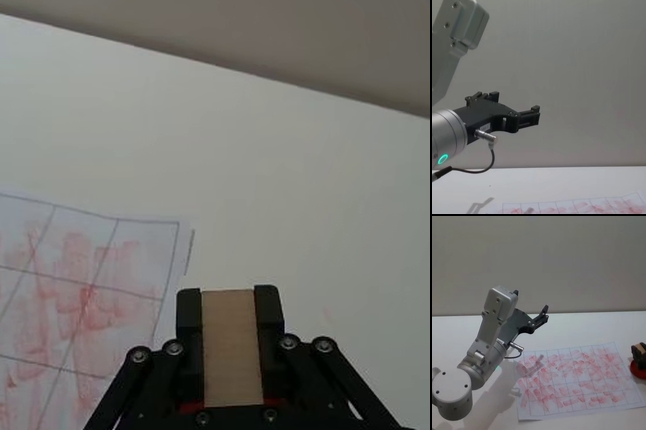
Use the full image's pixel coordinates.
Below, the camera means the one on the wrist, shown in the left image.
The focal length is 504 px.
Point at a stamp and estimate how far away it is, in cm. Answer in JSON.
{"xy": [230, 346], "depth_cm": 15.0}
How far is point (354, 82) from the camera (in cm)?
32.2
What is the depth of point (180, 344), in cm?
14.6
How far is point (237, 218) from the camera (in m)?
0.261
